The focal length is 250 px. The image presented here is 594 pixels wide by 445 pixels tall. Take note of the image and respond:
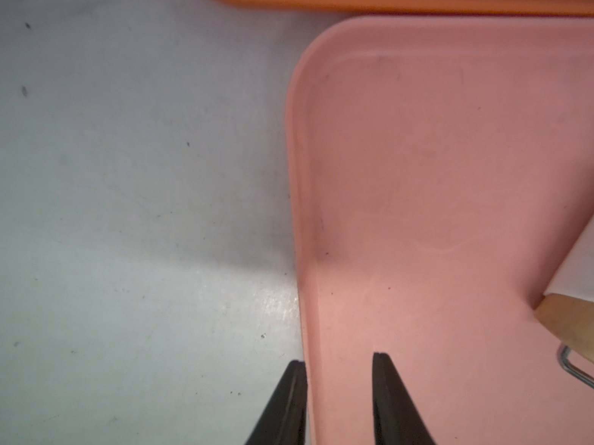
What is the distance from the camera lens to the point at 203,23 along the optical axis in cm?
10.3

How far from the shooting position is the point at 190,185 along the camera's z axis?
0.386 ft

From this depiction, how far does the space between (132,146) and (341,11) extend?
0.331 feet

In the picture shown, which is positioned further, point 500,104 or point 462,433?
point 462,433

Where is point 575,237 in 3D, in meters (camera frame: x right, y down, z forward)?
(0.153, 0.008, 0.125)

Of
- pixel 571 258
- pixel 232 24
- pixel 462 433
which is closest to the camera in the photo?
pixel 232 24

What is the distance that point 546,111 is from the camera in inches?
4.32

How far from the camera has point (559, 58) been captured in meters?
0.105

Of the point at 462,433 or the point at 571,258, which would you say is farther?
the point at 462,433

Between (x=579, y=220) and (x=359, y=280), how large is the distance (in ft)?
0.404

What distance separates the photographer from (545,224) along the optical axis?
0.403 feet

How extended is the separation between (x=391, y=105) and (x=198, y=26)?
84 mm

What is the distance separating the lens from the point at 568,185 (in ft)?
0.387

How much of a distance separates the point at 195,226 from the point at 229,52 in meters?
0.071

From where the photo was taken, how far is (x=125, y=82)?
10.8 centimetres

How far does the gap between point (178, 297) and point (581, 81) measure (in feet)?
0.705

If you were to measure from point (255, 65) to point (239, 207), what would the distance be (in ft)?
0.185

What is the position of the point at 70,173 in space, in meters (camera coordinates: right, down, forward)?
(-0.095, -0.019, 0.117)

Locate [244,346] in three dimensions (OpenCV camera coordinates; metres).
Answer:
(-0.027, 0.062, 0.138)

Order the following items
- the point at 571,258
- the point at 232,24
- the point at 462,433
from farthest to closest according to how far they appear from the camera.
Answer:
the point at 462,433 > the point at 571,258 > the point at 232,24

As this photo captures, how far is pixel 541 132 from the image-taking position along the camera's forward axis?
0.112 metres

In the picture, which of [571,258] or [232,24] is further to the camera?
[571,258]

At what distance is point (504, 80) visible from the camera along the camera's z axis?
0.351ft
